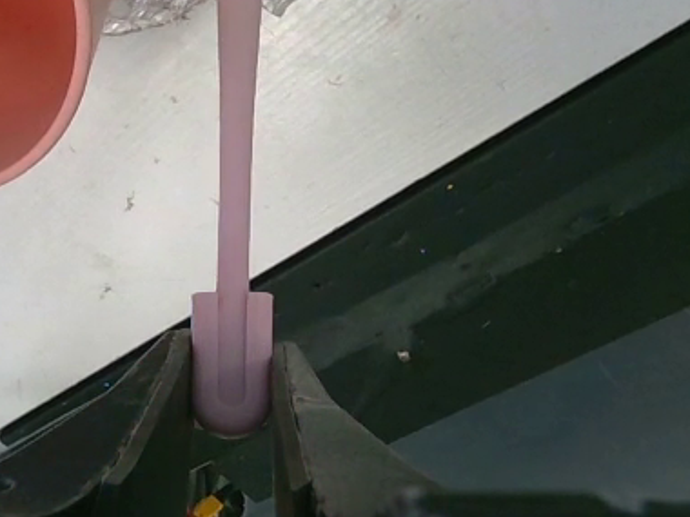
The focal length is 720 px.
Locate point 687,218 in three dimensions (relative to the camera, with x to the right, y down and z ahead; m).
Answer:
(0.151, -0.018, 0.337)

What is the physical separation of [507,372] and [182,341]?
0.28 m

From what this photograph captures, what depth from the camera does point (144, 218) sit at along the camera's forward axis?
1.034ft

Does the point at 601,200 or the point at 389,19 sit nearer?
the point at 389,19

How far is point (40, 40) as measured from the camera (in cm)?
21.8

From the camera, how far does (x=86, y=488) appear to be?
0.221ft

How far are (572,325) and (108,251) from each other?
23.0 centimetres

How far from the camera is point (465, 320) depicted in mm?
363

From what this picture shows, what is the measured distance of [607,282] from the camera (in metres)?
0.35

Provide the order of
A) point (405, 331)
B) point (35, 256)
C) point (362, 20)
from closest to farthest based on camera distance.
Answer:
point (362, 20), point (35, 256), point (405, 331)

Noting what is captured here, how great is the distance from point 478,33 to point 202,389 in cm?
21.5

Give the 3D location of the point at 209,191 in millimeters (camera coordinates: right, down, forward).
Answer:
(-60, -30, 310)

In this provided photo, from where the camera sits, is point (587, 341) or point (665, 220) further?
point (587, 341)

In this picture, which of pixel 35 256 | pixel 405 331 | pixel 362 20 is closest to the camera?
pixel 362 20

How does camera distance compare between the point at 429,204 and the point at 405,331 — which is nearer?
the point at 429,204

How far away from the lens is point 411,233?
1.087 ft

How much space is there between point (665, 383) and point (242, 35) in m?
0.33

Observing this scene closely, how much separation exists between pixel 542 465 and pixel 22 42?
1.188 ft

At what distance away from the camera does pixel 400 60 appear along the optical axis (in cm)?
28.4

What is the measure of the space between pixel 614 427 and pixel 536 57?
23.0 cm

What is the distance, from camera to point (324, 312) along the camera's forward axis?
354mm

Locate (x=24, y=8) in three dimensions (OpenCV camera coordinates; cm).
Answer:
(-11.1, -8.8, 23.8)

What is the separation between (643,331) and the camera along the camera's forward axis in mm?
376
